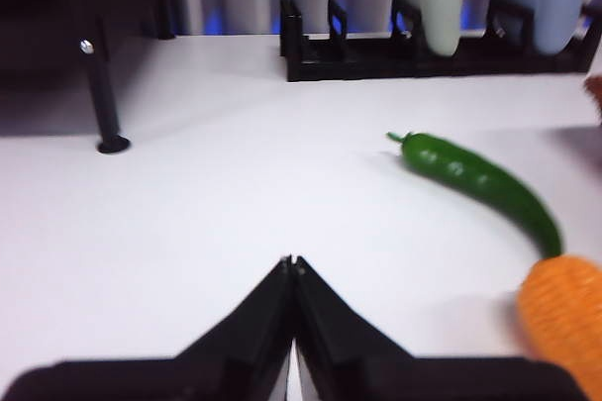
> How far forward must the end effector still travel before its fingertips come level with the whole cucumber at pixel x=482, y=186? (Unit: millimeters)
Around 196 millimeters to go.
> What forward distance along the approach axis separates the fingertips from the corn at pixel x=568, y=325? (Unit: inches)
It's 1.9 inches.
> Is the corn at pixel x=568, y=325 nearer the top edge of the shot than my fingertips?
No.
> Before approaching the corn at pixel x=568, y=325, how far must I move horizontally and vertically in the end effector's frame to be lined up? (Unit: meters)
Aligning the claw with the corn at pixel x=568, y=325 in the gripper's own frame takes 0.122 meters to the right and 0.058 meters down.
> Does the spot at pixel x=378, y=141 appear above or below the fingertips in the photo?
In the photo, the spot at pixel x=378, y=141 is above the fingertips.
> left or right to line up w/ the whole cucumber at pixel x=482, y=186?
Right.
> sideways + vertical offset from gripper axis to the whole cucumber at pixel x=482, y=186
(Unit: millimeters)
Move 140 millimeters to the right and 49 millimeters down.
